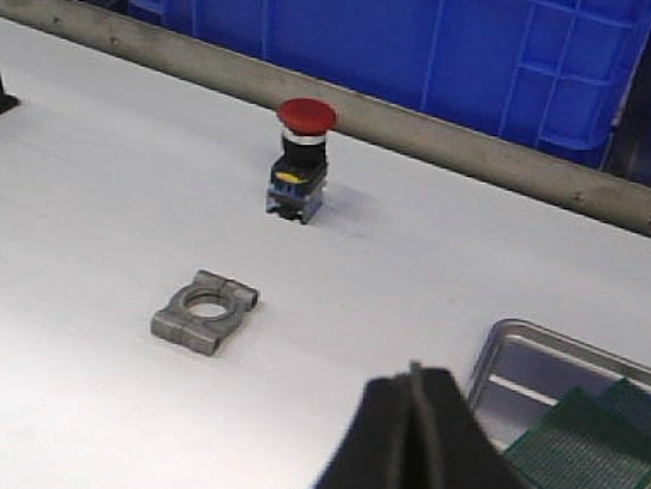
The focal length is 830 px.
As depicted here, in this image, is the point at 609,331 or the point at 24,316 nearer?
the point at 24,316

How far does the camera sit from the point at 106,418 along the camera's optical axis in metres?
0.417

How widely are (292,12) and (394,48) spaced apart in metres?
0.085

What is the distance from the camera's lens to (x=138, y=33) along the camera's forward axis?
704 millimetres

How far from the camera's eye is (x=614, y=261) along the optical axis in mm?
563

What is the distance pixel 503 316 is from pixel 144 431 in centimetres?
22.1

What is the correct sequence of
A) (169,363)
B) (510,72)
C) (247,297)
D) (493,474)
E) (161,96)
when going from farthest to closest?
(161,96), (510,72), (247,297), (169,363), (493,474)

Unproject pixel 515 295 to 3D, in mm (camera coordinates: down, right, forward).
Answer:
(33, 121, 525)

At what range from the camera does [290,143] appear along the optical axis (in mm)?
533

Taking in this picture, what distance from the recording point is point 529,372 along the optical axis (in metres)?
0.469

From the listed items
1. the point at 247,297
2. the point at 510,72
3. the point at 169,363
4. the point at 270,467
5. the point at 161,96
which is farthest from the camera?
the point at 161,96

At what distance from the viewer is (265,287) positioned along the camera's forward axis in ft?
1.658

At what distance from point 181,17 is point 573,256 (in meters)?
0.368

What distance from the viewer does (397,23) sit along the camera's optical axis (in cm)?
59.9

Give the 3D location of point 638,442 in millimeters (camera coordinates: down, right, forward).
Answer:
(104, 165, 433)

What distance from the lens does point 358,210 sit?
1.907ft

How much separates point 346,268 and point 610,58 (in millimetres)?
226

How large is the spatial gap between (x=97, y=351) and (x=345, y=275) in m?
0.152

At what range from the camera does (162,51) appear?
70.4 centimetres

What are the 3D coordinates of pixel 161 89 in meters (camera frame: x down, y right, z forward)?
(-0.125, -0.131, 0.683)

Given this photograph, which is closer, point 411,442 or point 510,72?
point 411,442

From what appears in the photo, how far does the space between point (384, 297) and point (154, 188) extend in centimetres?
17.8

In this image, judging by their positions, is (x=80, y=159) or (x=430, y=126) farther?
(x=430, y=126)
